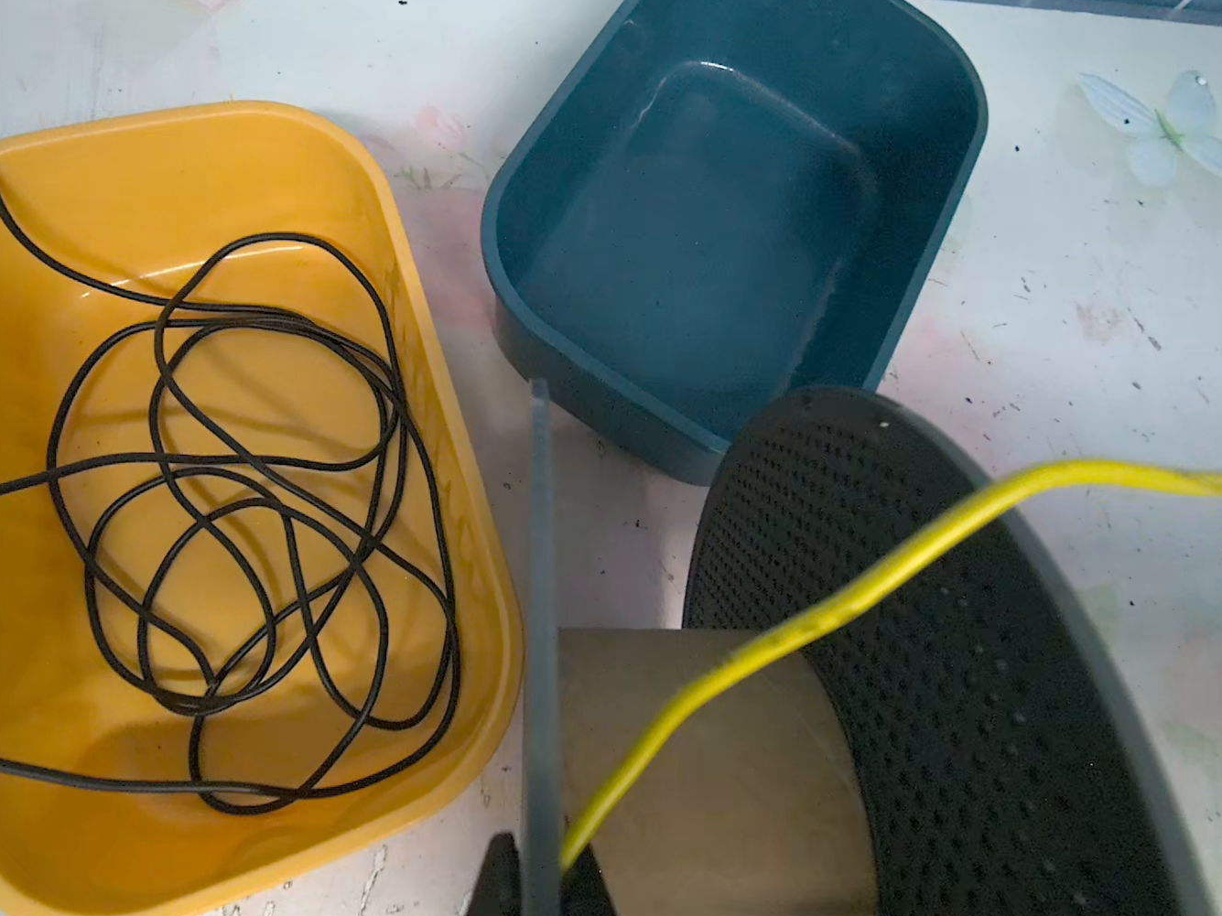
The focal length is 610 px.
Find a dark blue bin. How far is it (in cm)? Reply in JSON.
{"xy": [725, 194], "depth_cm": 32.9}
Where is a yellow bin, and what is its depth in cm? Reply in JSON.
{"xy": [126, 194], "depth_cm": 24.1}
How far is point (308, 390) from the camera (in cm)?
27.2
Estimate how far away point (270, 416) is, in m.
0.267
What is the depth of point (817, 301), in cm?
32.0
